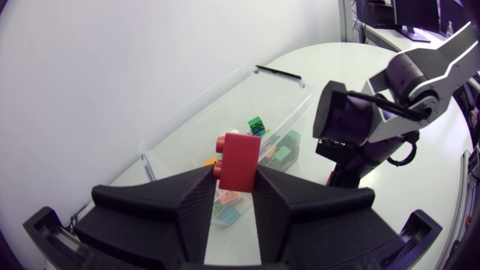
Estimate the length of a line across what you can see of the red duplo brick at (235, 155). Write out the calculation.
Actual size ≈ 3.3 cm
Edges: (231, 191), (239, 133)
Apparent size = sqrt((239 - 231)^2 + (191 - 133)^2) = 59 px
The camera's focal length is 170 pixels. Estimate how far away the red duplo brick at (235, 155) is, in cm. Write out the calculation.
Distance from the camera = focal length * actual size / apparent size = 170 * 3.3 / 59 = 9.5 cm
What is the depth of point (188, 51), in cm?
50.3
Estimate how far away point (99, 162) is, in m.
0.442
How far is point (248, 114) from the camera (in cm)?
41.0
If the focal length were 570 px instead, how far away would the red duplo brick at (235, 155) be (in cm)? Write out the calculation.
Distance from the camera = focal length * actual size / apparent size = 570 * 3.3 / 59 = 31.9 cm
